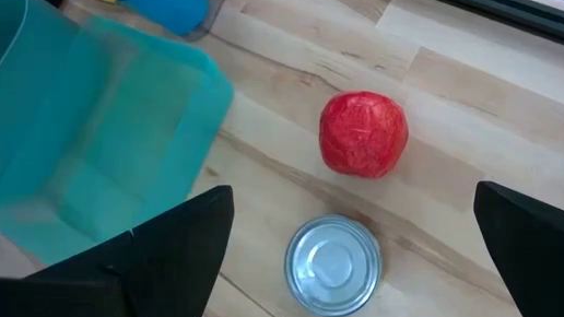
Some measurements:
<question>remaining TCP advance to the silver tin can?</question>
<answer>About 0.158 m</answer>
<question>How far to the side of the end effector does the silver tin can lie?</question>
<answer>Left 0.008 m</answer>
<question>Compute the distance from the fingertips to the round red fruit.</question>
<answer>About 0.176 m</answer>
<question>In the robot's wrist image, does the tool tip move up or down to aim at the silver tin can?</question>
<answer>Down</answer>
